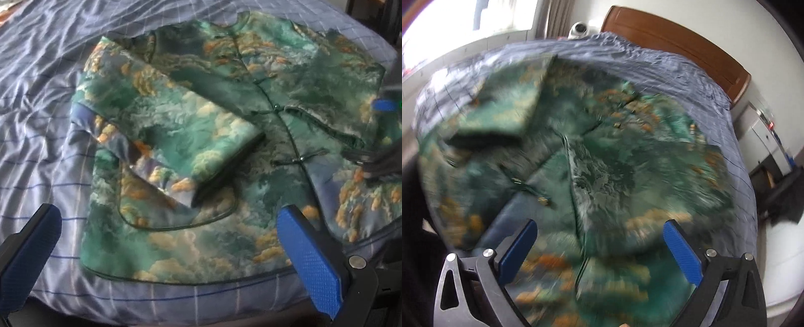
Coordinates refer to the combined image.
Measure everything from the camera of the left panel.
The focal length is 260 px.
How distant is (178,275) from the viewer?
0.823ft

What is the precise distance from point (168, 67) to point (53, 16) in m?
0.717

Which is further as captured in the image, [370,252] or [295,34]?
[295,34]

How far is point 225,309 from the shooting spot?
278 millimetres

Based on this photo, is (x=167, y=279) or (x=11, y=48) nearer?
(x=167, y=279)

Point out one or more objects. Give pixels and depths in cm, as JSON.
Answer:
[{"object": "blue checked cover", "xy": [11, 116], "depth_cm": 41.3}]

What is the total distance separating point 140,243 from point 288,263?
0.539 ft

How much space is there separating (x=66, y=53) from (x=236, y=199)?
0.509 m

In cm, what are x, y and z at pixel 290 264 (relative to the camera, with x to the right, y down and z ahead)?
(10.2, 11.4, 26.4)

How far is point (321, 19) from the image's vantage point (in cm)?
65.9

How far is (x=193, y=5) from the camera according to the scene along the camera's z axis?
743 millimetres

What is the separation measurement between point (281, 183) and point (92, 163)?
25.6cm

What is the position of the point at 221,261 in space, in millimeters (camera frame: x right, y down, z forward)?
(24, 105, 262)

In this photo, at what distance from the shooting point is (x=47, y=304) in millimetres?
261

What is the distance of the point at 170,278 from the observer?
249mm

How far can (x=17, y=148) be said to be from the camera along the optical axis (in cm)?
36.3

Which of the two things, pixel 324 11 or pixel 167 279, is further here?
pixel 324 11

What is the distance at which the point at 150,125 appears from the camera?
0.343 meters
